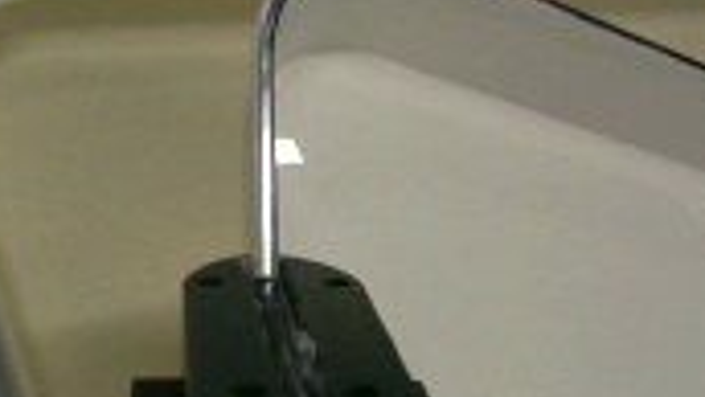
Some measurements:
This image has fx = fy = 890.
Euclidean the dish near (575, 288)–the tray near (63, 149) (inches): 4.1
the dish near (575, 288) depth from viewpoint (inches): 6.4
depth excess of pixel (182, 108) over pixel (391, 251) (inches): 2.7
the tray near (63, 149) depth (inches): 7.1
